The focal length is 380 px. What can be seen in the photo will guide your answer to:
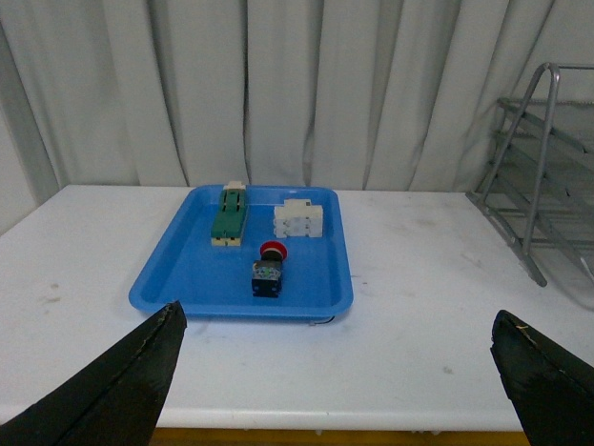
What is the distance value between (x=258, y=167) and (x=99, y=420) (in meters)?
0.660

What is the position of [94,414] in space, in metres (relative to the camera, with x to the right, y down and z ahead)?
(-0.035, 0.033, 0.064)

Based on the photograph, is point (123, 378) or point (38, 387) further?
point (38, 387)

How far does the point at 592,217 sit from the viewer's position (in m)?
0.453

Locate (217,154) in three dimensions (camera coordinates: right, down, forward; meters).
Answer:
(-0.144, -0.124, 0.696)

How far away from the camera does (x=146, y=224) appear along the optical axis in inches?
24.82

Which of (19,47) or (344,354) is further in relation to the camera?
(19,47)

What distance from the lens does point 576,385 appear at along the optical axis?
0.237ft

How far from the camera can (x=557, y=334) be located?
0.434 metres

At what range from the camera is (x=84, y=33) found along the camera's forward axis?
0.588 metres

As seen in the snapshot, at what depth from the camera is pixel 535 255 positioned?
56.6 cm

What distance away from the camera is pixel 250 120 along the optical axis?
25.96 inches

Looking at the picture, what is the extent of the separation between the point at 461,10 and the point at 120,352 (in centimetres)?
65.0

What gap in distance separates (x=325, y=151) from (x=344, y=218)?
131 millimetres

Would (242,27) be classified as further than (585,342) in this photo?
Yes

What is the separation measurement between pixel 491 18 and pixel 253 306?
539 mm

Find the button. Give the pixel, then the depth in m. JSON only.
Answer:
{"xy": [267, 273], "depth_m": 0.470}

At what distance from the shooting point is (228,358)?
1.309ft
